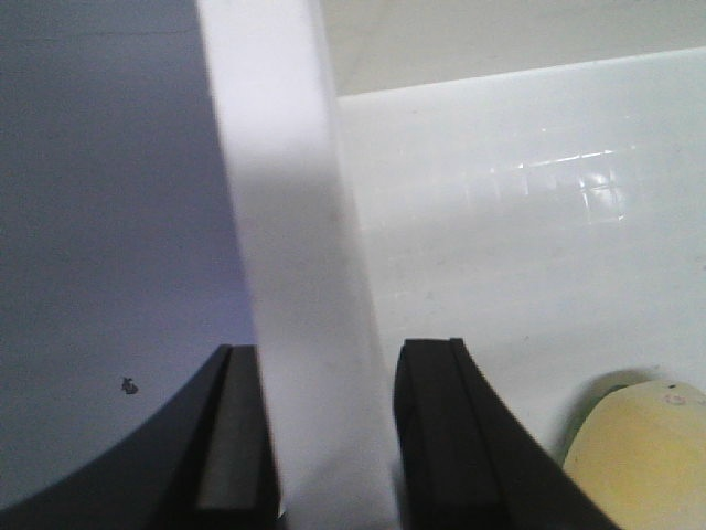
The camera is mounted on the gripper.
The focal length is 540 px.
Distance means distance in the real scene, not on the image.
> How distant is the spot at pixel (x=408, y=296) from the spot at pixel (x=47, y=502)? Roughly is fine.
24 centimeters
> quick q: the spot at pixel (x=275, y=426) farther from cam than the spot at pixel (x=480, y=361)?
no
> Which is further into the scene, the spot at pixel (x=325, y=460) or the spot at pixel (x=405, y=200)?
the spot at pixel (x=405, y=200)
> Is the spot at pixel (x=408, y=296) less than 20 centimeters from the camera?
no
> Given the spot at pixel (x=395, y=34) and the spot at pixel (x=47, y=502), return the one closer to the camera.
the spot at pixel (x=47, y=502)
